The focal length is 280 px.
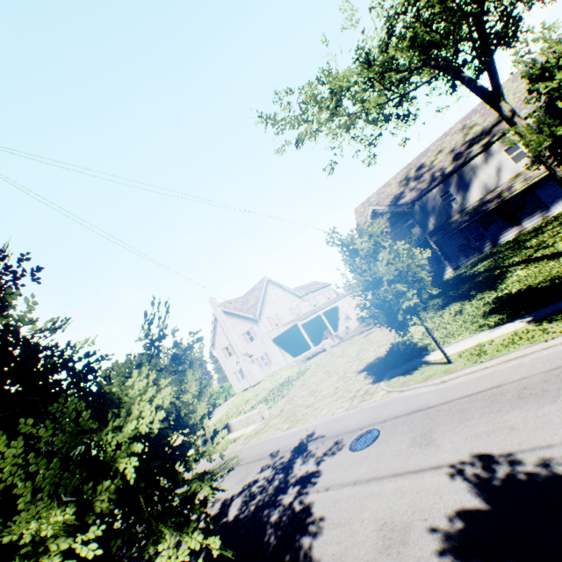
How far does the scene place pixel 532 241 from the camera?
17062mm

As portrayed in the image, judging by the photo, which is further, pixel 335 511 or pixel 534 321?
pixel 534 321

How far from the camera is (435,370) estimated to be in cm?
1034

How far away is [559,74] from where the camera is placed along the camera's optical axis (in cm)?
737

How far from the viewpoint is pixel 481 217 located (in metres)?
22.5

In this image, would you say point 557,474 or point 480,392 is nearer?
point 557,474

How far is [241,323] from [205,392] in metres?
15.7

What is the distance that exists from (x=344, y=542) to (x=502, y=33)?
16.2 metres

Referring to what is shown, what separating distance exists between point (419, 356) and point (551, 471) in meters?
8.82

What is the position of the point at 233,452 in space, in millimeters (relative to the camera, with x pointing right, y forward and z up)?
(-2778, 16312, -9966)

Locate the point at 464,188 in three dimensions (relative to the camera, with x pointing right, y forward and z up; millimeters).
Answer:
(14864, 22812, 7521)

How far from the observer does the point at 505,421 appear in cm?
592

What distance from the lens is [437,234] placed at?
77.8 feet

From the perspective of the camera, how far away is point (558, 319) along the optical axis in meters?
8.57

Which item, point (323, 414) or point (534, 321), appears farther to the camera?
point (323, 414)

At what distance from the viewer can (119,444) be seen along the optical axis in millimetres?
2721

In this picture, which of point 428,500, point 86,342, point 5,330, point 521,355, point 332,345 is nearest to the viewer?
point 5,330

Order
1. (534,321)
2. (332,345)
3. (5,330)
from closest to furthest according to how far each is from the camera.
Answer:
(5,330)
(534,321)
(332,345)

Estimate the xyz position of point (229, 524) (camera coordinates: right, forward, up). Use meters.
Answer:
(-1.57, 8.59, -7.45)

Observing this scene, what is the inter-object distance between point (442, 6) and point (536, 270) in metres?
13.1

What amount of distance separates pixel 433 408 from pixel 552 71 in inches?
381

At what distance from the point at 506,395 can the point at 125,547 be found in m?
15.7

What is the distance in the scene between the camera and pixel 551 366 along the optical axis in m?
6.79
